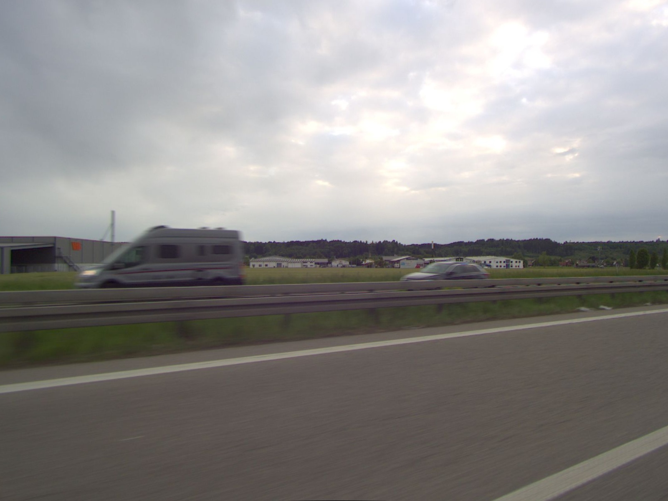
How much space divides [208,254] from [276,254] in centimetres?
281

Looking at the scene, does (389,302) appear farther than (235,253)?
No

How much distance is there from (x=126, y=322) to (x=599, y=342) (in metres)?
7.82

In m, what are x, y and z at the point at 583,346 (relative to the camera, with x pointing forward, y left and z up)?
(6.76, -4.15, -1.53)

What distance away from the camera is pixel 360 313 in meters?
8.67

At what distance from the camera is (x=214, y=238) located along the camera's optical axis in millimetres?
16390

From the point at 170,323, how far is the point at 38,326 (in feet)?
6.23

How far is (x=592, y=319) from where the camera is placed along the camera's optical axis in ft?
32.1

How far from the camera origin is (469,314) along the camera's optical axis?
31.7ft

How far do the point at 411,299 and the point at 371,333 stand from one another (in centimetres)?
175

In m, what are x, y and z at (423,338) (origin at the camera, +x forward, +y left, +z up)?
(7.34, -1.61, -1.51)

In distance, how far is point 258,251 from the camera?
17.2 metres

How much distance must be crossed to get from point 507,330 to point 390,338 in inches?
102

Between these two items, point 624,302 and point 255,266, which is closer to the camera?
point 624,302

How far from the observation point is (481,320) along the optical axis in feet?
31.1

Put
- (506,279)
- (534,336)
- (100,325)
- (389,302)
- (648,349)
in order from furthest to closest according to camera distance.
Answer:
(506,279)
(389,302)
(534,336)
(648,349)
(100,325)

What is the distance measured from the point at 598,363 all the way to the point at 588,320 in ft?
15.3

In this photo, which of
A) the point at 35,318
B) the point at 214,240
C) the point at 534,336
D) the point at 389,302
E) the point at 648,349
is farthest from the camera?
the point at 214,240

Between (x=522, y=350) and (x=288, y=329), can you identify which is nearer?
(x=522, y=350)

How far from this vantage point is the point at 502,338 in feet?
24.3

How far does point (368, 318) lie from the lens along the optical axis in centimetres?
850

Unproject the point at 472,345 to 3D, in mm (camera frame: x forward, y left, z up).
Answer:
(6807, -2300, -1512)

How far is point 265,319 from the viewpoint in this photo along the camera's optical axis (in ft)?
26.0
